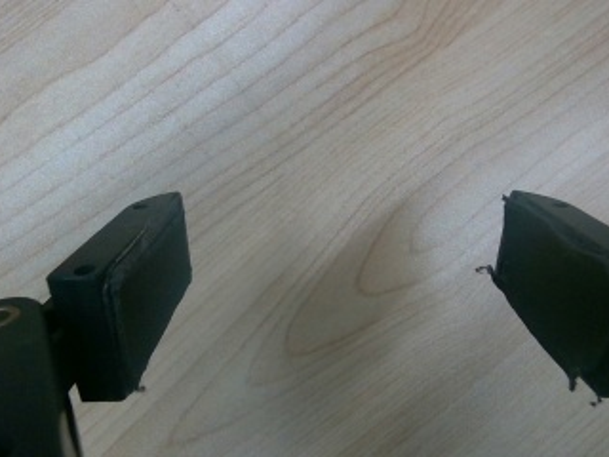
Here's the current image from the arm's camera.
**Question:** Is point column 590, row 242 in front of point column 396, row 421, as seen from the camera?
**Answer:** Yes

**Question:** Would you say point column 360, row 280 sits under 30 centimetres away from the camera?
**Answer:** Yes

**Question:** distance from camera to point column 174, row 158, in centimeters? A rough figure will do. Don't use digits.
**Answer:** Thirteen centimetres

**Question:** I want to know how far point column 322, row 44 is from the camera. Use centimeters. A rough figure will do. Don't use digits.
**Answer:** Fourteen centimetres

